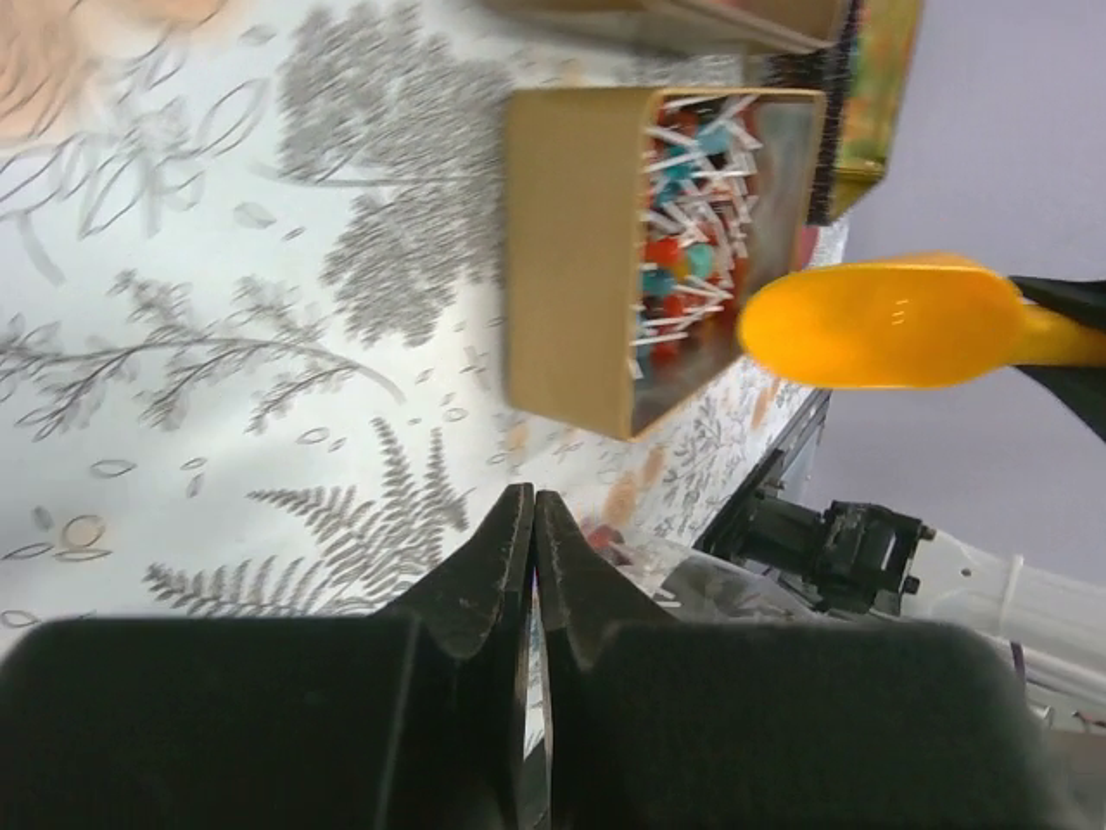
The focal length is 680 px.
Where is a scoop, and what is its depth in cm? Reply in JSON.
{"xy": [923, 320], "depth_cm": 27.8}
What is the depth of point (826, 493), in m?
0.889
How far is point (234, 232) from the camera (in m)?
0.149
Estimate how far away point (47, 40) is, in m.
0.114
